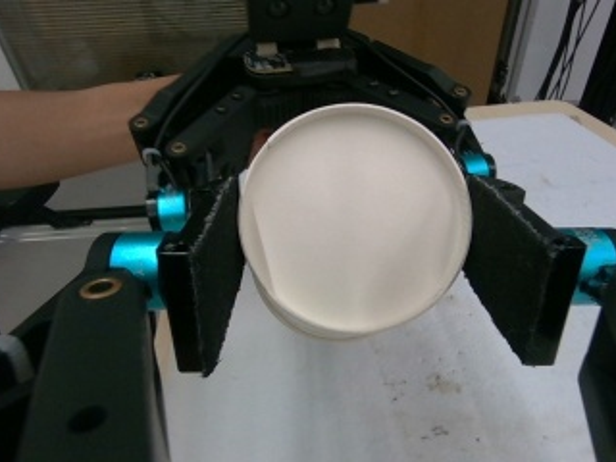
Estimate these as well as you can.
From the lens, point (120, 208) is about 1.393 metres away.
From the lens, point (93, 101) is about 0.304 metres away.
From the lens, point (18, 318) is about 1.074 metres away.
